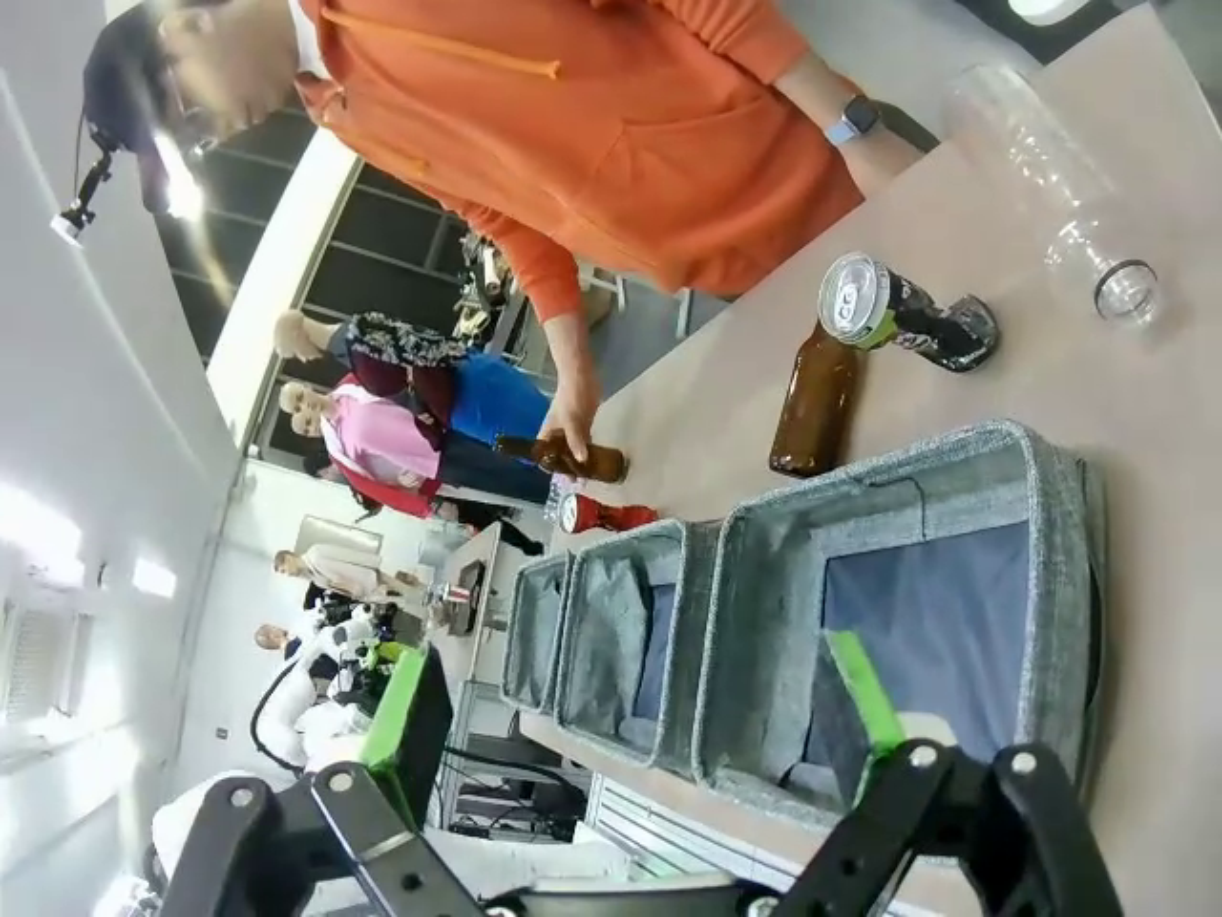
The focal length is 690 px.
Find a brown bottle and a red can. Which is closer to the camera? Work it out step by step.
Brown bottle: pixel (808, 447), depth: about 55.6 cm
Red can: pixel (583, 514), depth: about 81.9 cm
Compare the depths: 55.6 < 81.9
Answer: brown bottle
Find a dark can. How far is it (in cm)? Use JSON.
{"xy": [871, 306], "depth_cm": 38.6}
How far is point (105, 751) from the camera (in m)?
2.968
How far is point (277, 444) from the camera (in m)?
5.575
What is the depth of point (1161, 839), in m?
0.224
